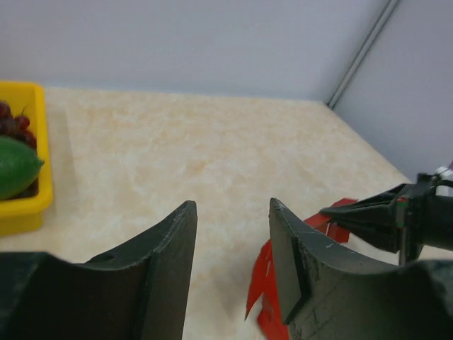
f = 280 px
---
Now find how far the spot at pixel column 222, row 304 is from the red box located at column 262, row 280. They're about 8 cm apart.
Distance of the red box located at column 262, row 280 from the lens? Its depth is about 28 cm.
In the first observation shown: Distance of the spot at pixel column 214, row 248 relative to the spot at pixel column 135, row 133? I get 26 cm.
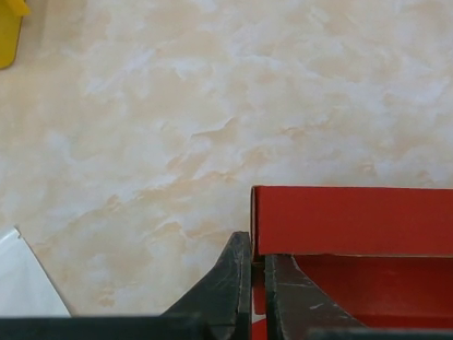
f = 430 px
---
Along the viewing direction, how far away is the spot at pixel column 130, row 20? Close to 30 cm.
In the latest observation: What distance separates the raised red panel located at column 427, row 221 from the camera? Its depth is about 11 cm.
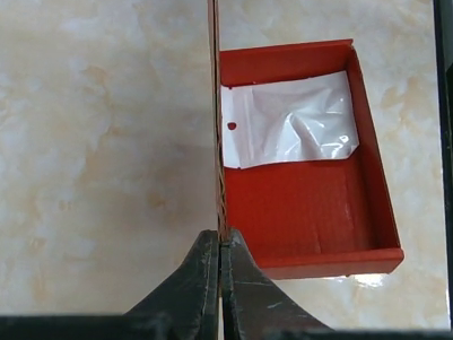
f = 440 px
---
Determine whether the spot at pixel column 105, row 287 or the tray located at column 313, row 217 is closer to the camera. Closer: the tray located at column 313, row 217
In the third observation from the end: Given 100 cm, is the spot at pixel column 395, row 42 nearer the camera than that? yes
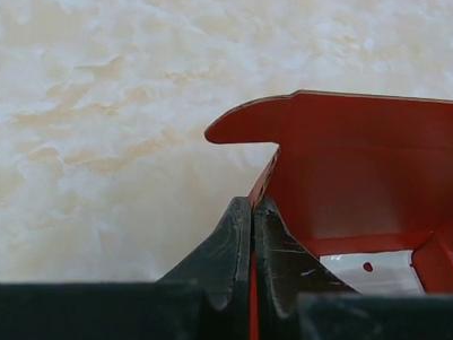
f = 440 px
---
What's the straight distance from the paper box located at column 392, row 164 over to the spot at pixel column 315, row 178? Somewhere around 3 cm.
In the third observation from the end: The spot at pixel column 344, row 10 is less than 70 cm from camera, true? yes
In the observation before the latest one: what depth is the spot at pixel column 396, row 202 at It's 32 cm away.
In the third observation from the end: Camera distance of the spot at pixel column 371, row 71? That's 25 cm.
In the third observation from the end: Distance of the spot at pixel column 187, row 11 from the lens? Roughly 29 cm from the viewpoint.
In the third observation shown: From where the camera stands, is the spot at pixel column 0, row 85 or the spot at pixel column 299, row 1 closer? The spot at pixel column 0, row 85 is the nearer one.
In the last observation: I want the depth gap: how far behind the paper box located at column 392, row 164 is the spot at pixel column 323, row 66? Roughly 15 cm farther from the camera.
